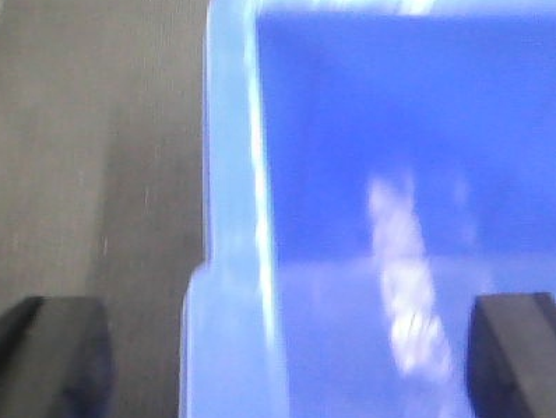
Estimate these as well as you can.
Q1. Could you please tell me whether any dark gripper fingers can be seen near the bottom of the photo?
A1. Yes, at both bottom corners.

Q2. Next, the distance between the spot at pixel (35, 234) and the bin at pixel (507, 143).
A2. 25.1 centimetres

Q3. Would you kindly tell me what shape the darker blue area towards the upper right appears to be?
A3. The darker blue area looks roughly rectangular, with straight edges.

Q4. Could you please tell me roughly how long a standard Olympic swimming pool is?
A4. 50 metres.

Q5. Which is the closer of the two, the spot at pixel (520, 302) or the spot at pixel (35, 234)?
A5. the spot at pixel (520, 302)

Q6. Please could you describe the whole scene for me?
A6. A glossy blue object that looks like a plastic container fills most of the view, with bright reflections on its surface. To its left is a plain grey-brown surface, and two dark, blurry gripper fingers show at the bottom corners.

Q7. The bin at pixel (507, 143) vs the spot at pixel (541, 354), which is nearer the lens?
A7. the spot at pixel (541, 354)

